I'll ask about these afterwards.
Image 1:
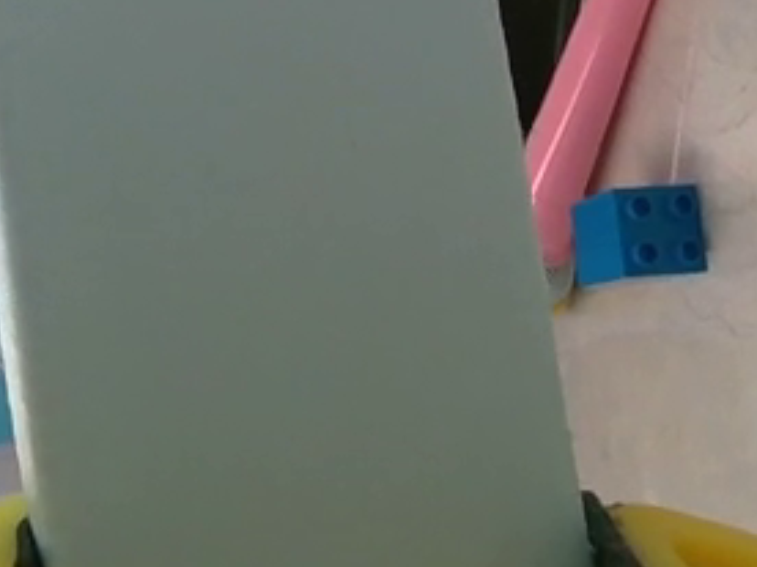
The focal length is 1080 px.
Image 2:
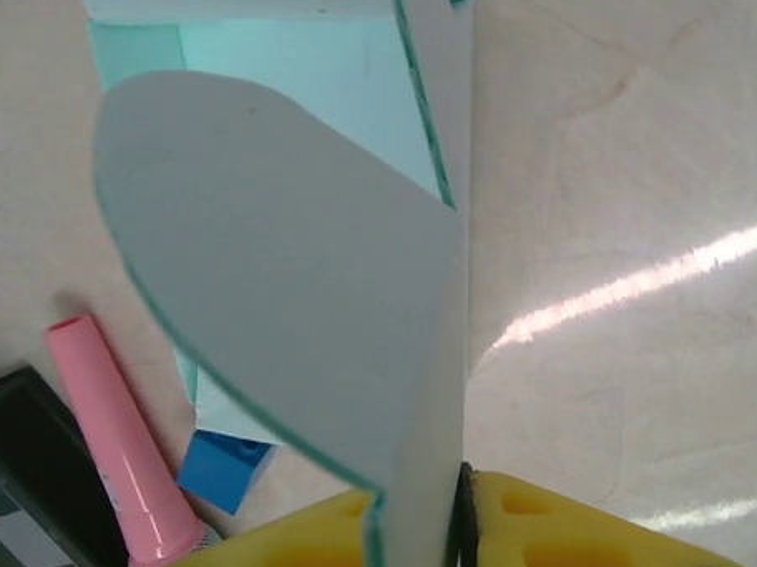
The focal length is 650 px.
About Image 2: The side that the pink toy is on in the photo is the left.
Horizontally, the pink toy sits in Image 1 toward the right.
